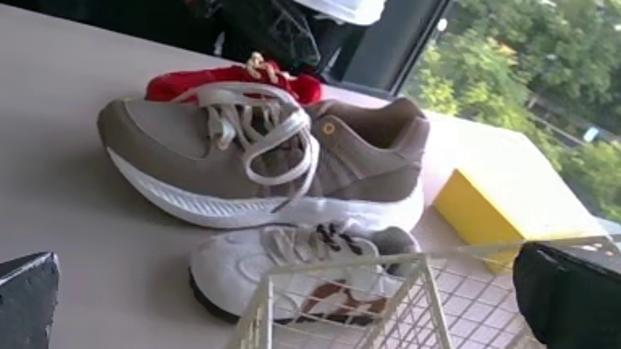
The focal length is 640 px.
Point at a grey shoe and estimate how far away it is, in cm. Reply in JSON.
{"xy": [236, 159], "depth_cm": 43.0}
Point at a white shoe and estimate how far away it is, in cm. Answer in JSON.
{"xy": [348, 291], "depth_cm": 38.8}
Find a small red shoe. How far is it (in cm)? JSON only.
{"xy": [168, 86], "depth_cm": 49.2}
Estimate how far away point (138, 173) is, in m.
0.43
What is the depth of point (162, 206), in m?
0.44
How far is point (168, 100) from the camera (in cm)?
45.5
